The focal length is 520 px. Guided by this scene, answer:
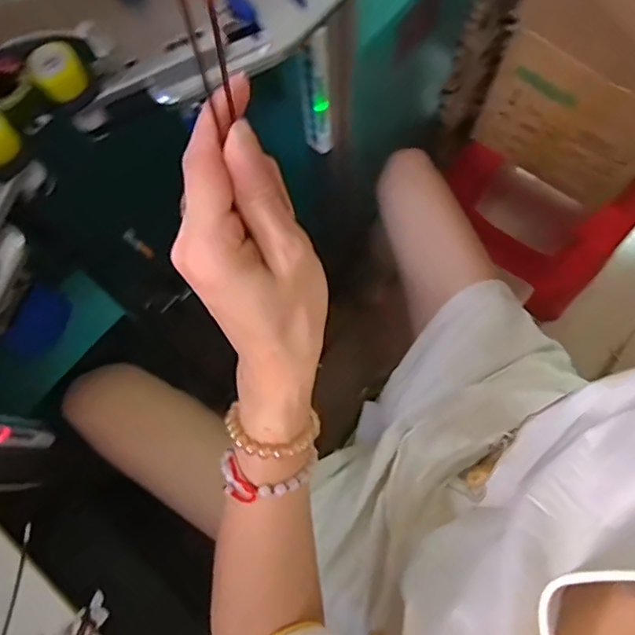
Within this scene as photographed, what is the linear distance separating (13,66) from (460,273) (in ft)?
1.600

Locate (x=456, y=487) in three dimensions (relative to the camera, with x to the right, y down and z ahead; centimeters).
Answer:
(11.8, 14.4, 44.4)

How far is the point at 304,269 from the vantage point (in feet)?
0.816

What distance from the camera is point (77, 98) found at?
0.418 metres

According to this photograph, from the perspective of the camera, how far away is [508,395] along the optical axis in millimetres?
516

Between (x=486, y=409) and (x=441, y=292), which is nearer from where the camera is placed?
(x=486, y=409)

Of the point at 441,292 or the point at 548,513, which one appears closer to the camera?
the point at 548,513

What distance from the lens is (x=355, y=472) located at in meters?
0.572

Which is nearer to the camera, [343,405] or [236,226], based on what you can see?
[236,226]

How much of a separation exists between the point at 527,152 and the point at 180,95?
495 millimetres

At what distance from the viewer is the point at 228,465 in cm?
30.0

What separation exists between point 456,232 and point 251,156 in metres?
0.480

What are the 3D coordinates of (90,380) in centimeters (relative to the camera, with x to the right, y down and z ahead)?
(-24.4, 6.8, 56.5)

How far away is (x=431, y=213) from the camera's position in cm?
66.5

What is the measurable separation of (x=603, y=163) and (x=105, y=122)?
578 millimetres

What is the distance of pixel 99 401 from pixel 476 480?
0.380 metres

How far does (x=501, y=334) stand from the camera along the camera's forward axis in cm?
60.1

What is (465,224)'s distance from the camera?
2.261 feet

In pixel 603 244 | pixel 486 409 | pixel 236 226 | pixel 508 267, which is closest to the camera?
pixel 236 226

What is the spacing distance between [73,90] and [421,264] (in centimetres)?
43.6

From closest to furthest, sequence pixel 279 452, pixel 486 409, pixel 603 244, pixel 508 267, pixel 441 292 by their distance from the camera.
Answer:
pixel 279 452 → pixel 486 409 → pixel 441 292 → pixel 603 244 → pixel 508 267

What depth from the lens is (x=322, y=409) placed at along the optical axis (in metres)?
1.198

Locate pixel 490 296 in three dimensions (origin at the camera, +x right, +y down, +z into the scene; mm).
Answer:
(201, -24, 609)
